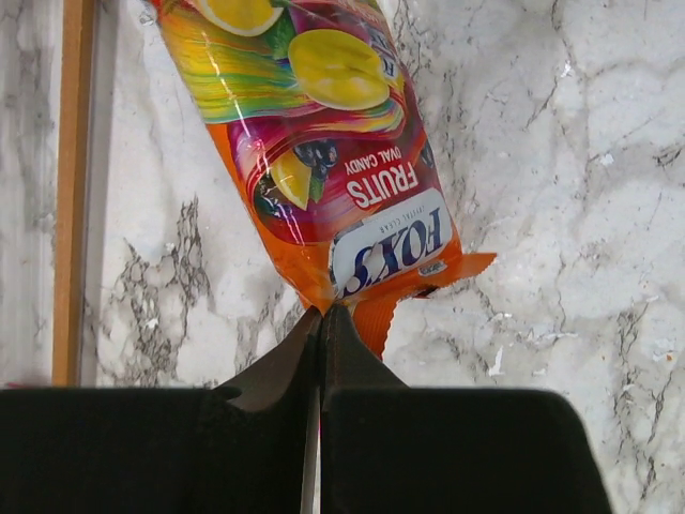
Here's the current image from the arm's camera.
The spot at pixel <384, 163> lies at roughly 6.4 inches from the camera.
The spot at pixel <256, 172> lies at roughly 5.4 inches from the camera.
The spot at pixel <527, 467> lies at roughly 1.2 inches from the camera.
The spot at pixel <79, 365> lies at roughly 11.4 inches from the camera.
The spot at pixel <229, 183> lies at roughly 9.9 inches from the camera.
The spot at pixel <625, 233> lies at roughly 8.9 inches from the camera.
